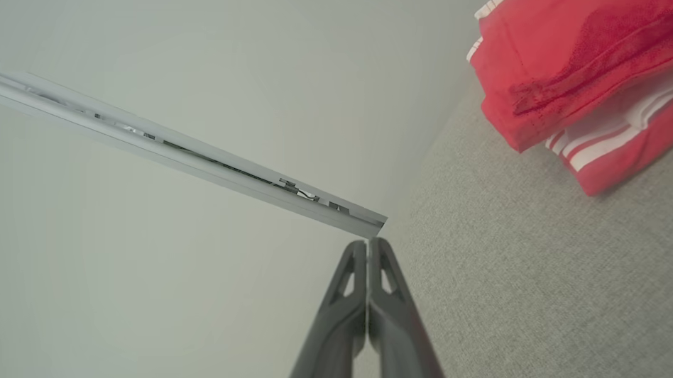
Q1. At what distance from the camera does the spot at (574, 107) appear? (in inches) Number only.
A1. 7.4

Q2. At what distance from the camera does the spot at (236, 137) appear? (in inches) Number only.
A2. 27.4

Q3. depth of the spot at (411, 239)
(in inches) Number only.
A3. 14.3

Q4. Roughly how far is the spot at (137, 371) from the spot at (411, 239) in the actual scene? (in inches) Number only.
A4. 38.0

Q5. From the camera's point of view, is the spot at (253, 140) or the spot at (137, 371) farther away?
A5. spot at (137, 371)

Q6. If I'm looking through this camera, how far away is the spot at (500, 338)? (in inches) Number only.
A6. 7.7

